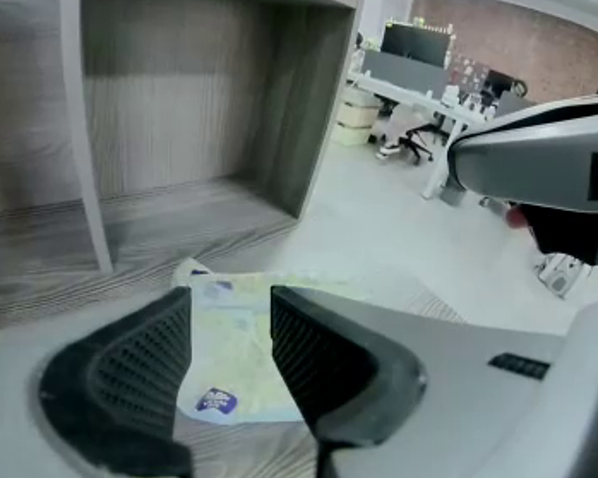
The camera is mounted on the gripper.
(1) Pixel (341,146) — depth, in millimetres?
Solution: 2535
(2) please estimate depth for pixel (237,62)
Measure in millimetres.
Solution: 277
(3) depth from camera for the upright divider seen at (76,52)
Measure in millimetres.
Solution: 86
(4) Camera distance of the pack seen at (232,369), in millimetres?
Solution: 206
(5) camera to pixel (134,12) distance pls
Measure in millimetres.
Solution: 158
